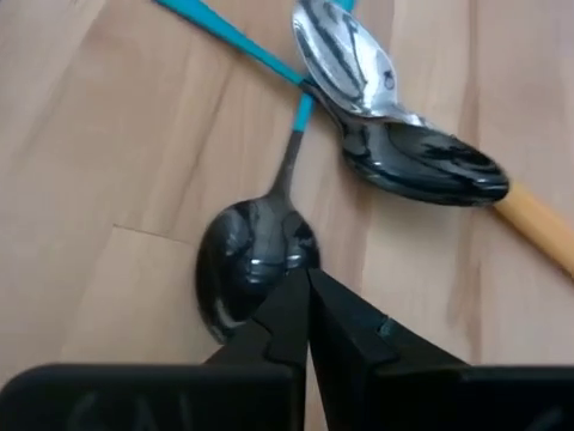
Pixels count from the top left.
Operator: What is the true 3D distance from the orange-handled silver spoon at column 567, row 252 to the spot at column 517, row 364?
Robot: roughly 53 mm
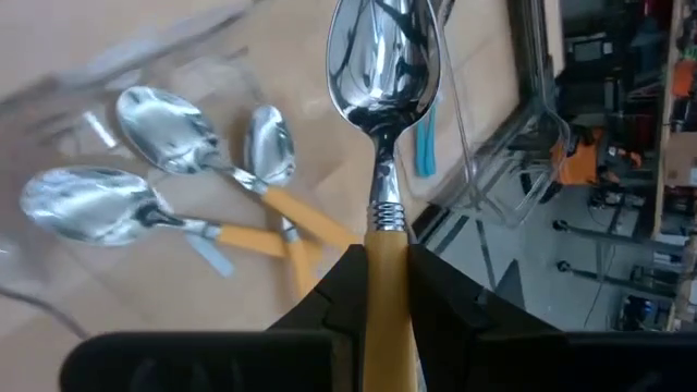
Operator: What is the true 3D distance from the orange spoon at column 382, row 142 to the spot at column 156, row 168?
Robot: roughly 161 mm
